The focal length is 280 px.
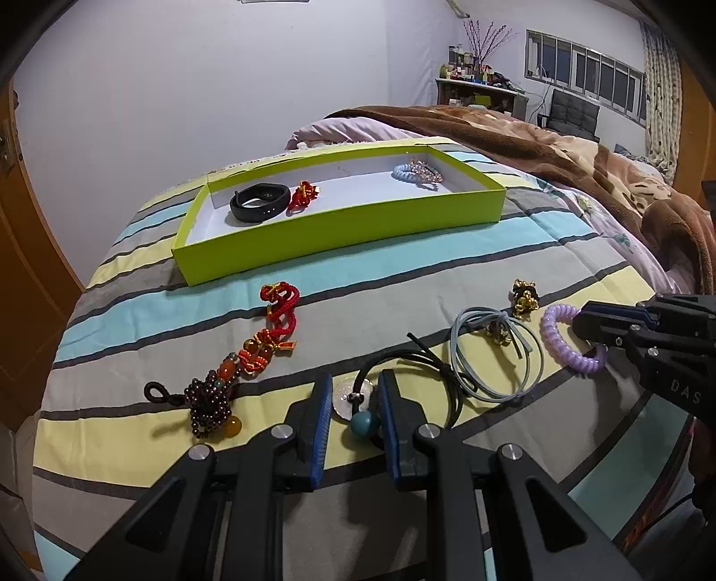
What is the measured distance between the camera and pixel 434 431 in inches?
2.97

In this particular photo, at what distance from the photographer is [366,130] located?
1.856 ft

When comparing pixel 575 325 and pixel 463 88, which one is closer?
pixel 575 325

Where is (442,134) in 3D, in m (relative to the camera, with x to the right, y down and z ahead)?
(0.230, -0.446, 0.582)

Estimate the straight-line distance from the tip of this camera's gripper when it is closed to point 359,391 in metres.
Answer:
0.01

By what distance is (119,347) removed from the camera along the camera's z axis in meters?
0.15

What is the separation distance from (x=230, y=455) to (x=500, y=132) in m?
0.98

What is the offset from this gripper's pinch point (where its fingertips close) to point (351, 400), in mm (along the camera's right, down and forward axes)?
(-1, 7, -11)

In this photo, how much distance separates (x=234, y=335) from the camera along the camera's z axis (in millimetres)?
151

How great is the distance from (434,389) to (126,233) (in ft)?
1.37

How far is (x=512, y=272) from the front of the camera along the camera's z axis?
0.18m

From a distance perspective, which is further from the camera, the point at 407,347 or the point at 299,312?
the point at 299,312

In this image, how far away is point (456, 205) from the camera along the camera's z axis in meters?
0.20

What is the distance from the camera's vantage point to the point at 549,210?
24.1cm

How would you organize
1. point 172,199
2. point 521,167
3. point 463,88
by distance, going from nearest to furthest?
point 172,199, point 521,167, point 463,88

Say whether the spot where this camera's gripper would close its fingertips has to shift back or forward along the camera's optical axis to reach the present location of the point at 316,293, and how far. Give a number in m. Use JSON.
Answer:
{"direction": "forward", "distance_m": 0.041}

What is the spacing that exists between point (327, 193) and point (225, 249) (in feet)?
0.46

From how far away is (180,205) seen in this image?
0.31 meters

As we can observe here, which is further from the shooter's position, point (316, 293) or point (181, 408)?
point (316, 293)

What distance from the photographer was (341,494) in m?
0.09

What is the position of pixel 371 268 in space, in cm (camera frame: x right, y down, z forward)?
(1.2, -2.6, 18.5)

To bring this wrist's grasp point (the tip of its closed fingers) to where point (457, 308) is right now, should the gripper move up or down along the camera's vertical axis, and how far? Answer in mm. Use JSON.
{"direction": "up", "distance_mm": 34}

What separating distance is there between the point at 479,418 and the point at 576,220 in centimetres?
28.4

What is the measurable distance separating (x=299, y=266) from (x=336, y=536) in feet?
0.54

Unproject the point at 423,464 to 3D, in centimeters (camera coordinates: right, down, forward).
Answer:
(2.0, 4.5, 6.8)

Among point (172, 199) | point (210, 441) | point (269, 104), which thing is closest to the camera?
point (210, 441)

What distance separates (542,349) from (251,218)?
250 millimetres
